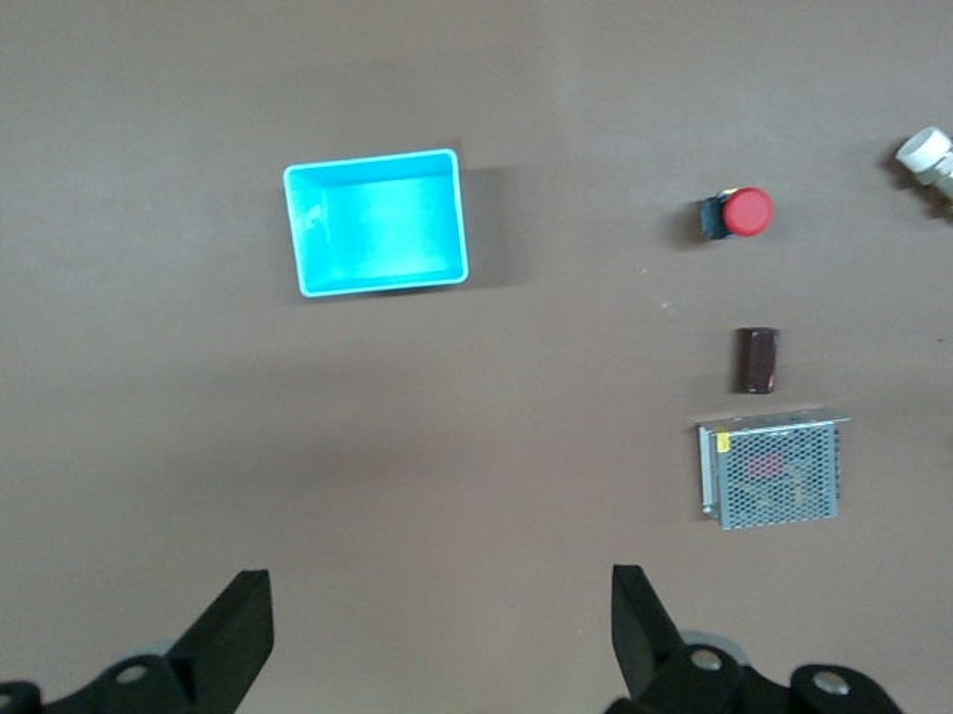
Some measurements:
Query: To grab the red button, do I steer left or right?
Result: right
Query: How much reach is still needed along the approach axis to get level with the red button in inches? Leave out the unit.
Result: 12
